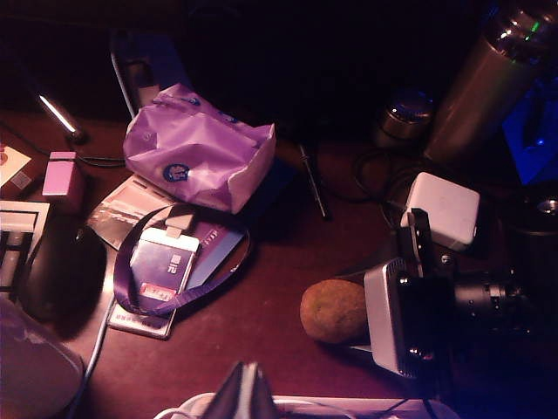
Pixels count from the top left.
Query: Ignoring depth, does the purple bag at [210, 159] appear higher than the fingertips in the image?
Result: Yes.
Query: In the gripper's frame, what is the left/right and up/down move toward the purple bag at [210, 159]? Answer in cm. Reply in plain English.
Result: It's 7.0 cm to the left and 6.8 cm down in the gripper's frame.
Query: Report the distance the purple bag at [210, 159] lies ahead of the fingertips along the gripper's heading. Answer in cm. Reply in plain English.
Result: About 30.8 cm, forward only.
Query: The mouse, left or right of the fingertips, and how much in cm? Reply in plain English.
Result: Just about 19.8 cm to the left.
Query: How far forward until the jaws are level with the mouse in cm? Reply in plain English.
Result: 21.9 cm from the fingertips.
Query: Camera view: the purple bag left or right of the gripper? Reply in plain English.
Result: Pretty sure it's left.
